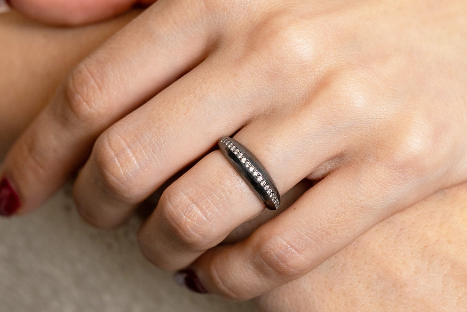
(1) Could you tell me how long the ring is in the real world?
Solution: 0.019 m
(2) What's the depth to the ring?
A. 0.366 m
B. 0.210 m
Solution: B
